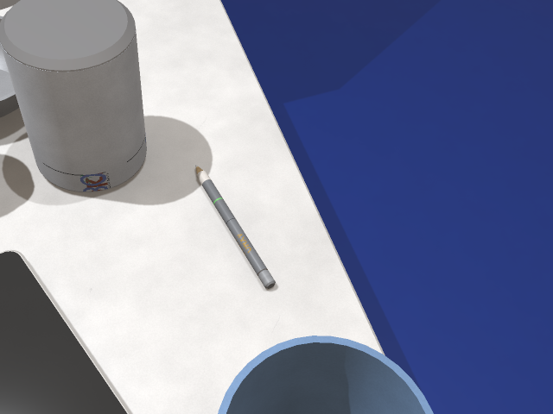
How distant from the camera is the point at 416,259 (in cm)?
119.4

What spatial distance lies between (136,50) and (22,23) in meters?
0.062

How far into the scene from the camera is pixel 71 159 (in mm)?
388

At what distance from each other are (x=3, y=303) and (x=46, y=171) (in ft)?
0.307

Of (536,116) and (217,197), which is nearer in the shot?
(217,197)

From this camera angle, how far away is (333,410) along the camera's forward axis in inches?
11.32

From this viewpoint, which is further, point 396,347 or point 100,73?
point 396,347

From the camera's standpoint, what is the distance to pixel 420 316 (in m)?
1.119

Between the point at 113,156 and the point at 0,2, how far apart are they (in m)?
0.224

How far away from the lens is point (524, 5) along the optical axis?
69.30 inches

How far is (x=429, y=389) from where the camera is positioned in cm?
103.6

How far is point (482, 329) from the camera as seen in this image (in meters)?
1.114

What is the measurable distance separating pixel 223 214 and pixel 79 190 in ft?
0.311

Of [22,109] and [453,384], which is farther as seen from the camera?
[453,384]

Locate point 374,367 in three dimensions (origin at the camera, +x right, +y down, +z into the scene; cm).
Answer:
(3.9, 6.5, 25.5)

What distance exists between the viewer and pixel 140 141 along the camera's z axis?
415 millimetres

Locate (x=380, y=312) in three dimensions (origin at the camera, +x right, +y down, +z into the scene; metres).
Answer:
(0.183, 0.186, 1.115)
